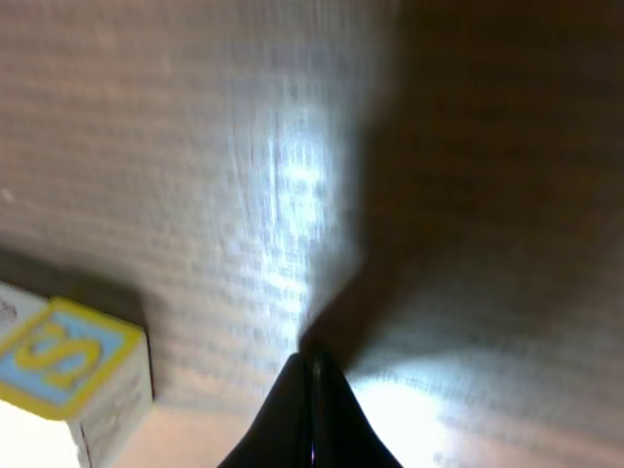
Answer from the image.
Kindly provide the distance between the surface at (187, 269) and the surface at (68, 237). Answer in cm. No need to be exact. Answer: 3
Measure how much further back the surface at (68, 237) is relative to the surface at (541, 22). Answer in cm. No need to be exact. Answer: 5
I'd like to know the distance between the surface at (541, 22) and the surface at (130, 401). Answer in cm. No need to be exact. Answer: 12
